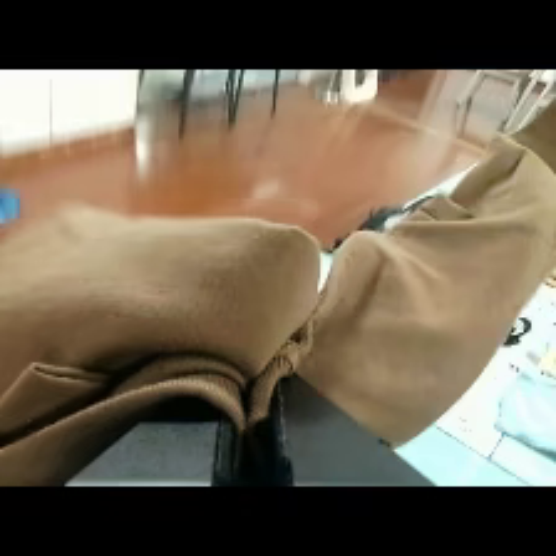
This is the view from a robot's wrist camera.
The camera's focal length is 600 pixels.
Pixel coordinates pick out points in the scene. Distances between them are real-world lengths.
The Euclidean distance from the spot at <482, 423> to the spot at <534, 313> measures 0.425 meters.
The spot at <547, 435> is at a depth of 1.017 meters.
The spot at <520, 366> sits 1.167 meters from the camera.
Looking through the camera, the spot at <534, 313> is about 1.331 meters away.
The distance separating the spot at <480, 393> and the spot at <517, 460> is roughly 0.148 meters.
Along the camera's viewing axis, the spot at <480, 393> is 1.083 meters out.
